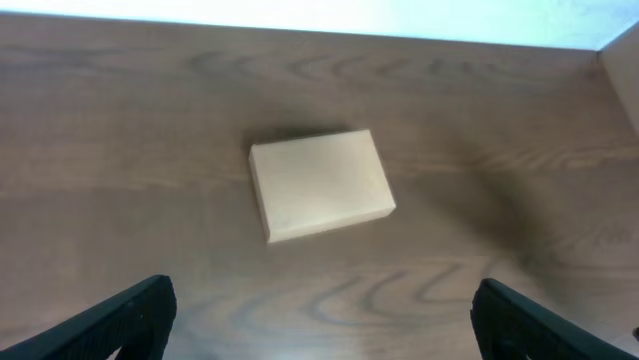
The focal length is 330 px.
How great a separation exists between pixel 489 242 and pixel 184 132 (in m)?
0.641

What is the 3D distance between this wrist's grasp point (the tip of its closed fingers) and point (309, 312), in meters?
0.468

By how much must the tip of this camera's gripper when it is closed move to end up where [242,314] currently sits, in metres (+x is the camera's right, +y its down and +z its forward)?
(-0.126, 0.176, 0.409)

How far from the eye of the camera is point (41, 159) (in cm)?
54.4

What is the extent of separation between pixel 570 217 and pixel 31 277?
1.015m

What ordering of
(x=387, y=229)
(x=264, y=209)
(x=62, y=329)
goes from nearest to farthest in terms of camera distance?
1. (x=62, y=329)
2. (x=264, y=209)
3. (x=387, y=229)

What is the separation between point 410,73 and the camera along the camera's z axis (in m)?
0.815

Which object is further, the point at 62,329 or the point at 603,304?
the point at 603,304

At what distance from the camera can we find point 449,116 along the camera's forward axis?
77.9cm

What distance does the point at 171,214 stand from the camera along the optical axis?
54.8 cm

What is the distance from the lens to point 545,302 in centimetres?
61.8

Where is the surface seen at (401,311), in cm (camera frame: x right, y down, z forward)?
(13.5, 22.6, 55.6)

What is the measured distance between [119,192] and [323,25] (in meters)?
0.567

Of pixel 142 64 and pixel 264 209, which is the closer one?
pixel 264 209

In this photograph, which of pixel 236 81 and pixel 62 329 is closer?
pixel 62 329

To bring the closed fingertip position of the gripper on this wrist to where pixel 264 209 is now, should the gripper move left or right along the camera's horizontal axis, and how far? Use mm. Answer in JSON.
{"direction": "left", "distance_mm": 89}

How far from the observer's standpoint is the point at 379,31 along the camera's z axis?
80.5 centimetres

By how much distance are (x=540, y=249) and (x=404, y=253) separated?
0.307m

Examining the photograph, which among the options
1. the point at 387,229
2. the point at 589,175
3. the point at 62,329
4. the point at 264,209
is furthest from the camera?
the point at 589,175

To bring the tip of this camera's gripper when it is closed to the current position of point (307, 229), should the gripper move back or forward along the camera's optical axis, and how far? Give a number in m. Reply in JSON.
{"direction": "forward", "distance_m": 0.394}

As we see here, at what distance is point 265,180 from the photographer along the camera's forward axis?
1.638 ft

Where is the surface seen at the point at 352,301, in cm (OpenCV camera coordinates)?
(5.0, 20.5, 54.7)

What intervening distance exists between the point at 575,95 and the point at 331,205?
861mm

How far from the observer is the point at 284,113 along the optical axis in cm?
68.6

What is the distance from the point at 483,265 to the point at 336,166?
0.356 metres

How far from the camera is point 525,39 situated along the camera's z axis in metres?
0.889

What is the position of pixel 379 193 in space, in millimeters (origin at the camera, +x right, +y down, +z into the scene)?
(92, 22, 529)
